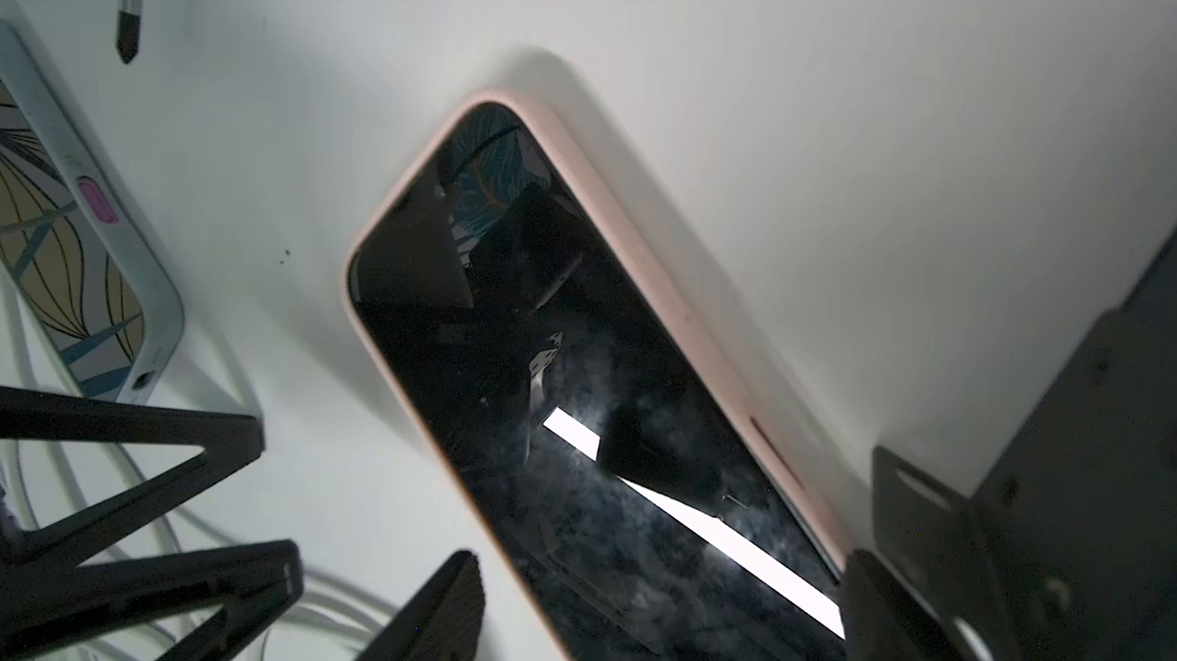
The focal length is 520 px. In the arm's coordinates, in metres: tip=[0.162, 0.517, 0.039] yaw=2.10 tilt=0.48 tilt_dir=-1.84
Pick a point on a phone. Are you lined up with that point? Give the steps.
Phone: at (88, 276)
Spot straight below the gripper: (691, 521)
Error right in the picture ≈ -0.227 m
Error up in the picture ≈ 0.040 m
Picture right, in the arm's axes = (cos(yaw), sin(yaw)) = (cos(2.10), sin(2.10)) = (-0.505, 0.863)
Picture up, in the arm's axes = (-sin(yaw), cos(yaw)) = (-0.863, -0.505)
Move = error right × picture right + error up × picture up = -0.227 × (-0.505, 0.863) + 0.040 × (-0.863, -0.505) = (0.080, -0.216) m
Target = tip + move = (0.162, 0.517) + (0.080, -0.216) = (0.242, 0.301) m
Distance to move = √(0.080² + (-0.216)²) = 0.230 m
Lined up (within 0.02 m)? 0.230 ≥ 0.02, so no
